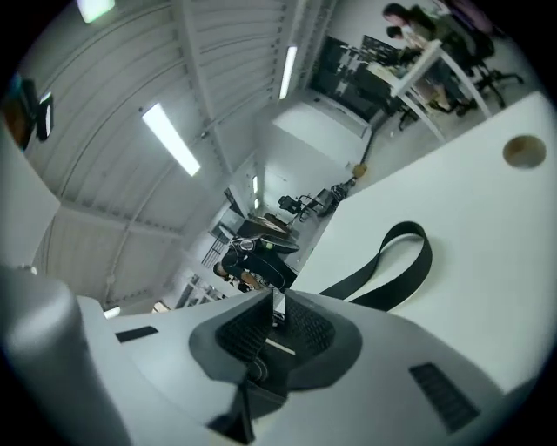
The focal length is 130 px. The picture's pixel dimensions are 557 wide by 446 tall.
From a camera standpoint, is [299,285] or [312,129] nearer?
[299,285]

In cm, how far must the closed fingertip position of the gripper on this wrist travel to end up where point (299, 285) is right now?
28.9

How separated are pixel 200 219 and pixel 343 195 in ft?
10.99

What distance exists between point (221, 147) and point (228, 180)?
0.99 meters

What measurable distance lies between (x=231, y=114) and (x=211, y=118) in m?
0.71

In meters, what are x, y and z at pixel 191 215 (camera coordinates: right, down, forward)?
(-2.166, -0.306, 2.941)

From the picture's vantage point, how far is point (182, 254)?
2725 mm

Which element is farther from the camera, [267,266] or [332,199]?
[332,199]

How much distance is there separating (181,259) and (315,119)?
4.64m

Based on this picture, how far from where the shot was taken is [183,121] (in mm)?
1386

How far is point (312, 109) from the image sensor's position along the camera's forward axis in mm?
2594

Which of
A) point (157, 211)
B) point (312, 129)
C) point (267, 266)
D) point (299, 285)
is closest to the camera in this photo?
point (299, 285)

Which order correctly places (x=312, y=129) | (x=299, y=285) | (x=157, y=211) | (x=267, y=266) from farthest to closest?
(x=312, y=129) > (x=157, y=211) > (x=267, y=266) > (x=299, y=285)

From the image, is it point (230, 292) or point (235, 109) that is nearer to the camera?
point (235, 109)

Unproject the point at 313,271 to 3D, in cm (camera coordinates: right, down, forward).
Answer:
(9.9, 12.2, 35.0)

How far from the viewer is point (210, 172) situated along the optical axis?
278.4cm

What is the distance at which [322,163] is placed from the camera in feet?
9.30

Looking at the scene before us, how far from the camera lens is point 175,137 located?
115.3cm

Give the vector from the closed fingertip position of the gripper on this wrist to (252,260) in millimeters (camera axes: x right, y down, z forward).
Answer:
(-264, 290, 1253)

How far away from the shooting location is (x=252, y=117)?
2582 mm

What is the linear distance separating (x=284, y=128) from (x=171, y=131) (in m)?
2.21

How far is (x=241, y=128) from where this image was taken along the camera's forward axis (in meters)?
2.60

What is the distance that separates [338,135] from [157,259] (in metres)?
5.17

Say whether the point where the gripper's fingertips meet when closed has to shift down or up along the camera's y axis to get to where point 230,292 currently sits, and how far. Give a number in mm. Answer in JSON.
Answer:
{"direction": "down", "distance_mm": 1436}

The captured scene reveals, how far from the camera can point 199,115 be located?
5.049 feet

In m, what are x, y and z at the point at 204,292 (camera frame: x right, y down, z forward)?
(-1.483, 1.289, 2.269)

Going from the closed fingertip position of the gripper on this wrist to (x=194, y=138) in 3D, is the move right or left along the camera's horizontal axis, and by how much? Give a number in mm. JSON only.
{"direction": "left", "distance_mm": 1443}
